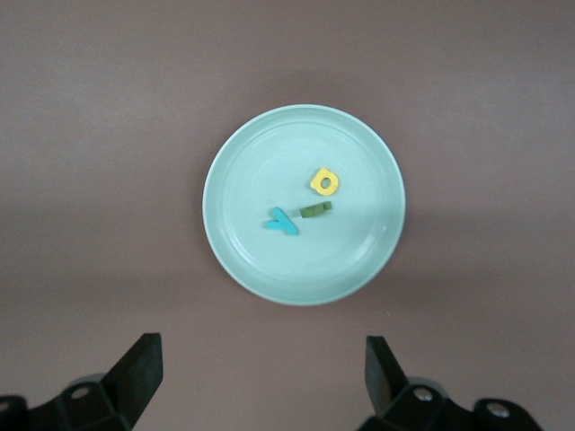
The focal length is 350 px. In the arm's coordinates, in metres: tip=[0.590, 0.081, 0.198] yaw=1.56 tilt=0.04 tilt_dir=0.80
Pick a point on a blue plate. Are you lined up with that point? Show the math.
Blue plate: at (264, 168)
Going straight down, the gripper lands at: (272, 246)
Error right in the picture ~ -0.007 m
Error up in the picture ~ 0.082 m
Picture right, in the arm's axes = (cos(yaw), sin(yaw)) = (cos(1.56), sin(1.56)) = (0.011, 1.000)
Picture up, in the arm's axes = (-sin(yaw), cos(yaw)) = (-1.000, 0.011)
Move = error right * picture right + error up * picture up = -0.007 * (0.011, 1.000) + 0.082 * (-1.000, 0.011) = (-0.082, -0.006) m
Goal = tip + move = (0.590, 0.081) + (-0.082, -0.006) = (0.508, 0.075) m
Length of the move = sqrt((-0.082)**2 + (-0.006)**2) = 0.082 m
Lined up (within 0.02 m)? 0.082 >= 0.02, so no
